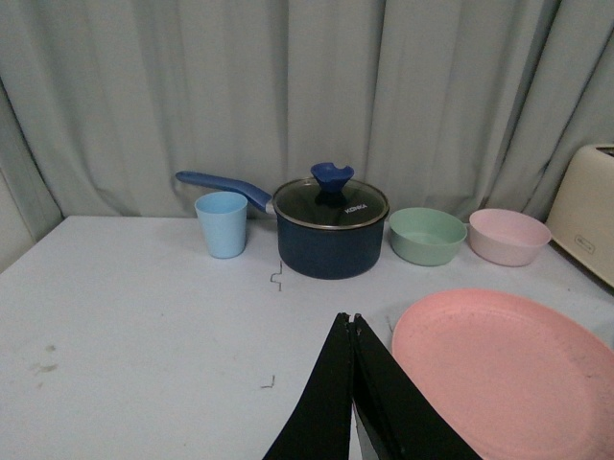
The nearer to the camera, of the spot at pixel [249, 46] and the spot at pixel [502, 427], is the spot at pixel [502, 427].
The photo places the spot at pixel [573, 31] at a depth of 50 centimeters.
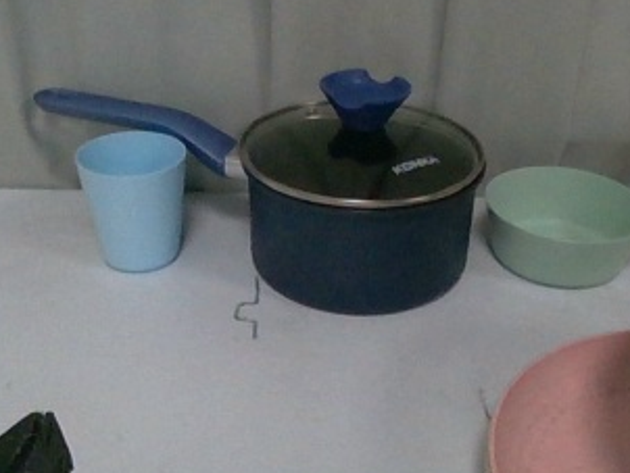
The photo places the spot at pixel [49, 226] at a depth of 66 centimeters.
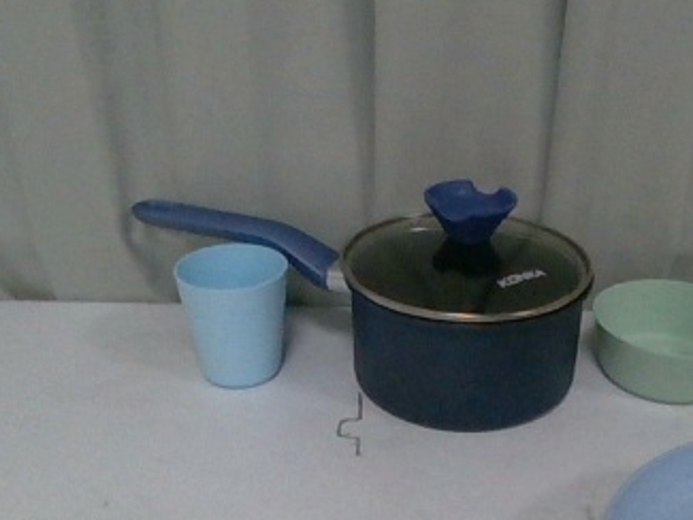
The photo places the spot at pixel [459, 69] at a depth of 59 centimeters.
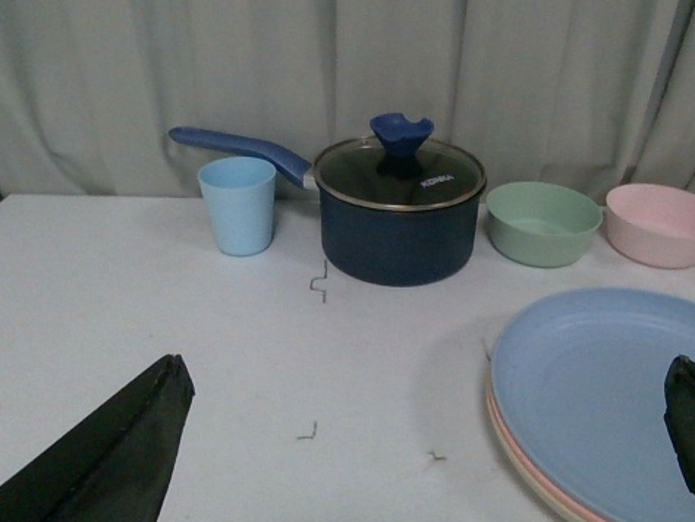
The photo places the spot at pixel [54, 81] at a depth of 61 centimeters.
